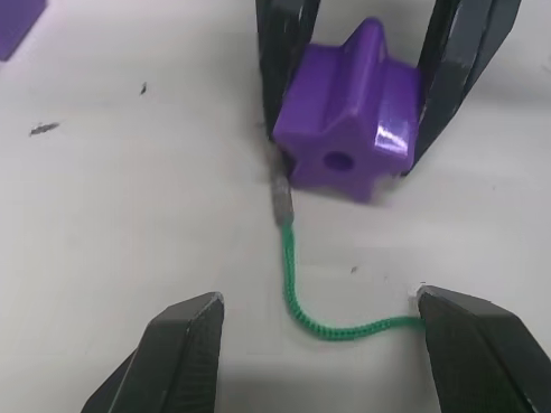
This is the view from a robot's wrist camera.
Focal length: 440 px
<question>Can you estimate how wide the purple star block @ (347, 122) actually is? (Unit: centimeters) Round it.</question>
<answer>Just about 3 centimeters.</answer>
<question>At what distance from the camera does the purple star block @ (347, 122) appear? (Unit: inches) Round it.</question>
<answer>About 4 inches from the camera.</answer>
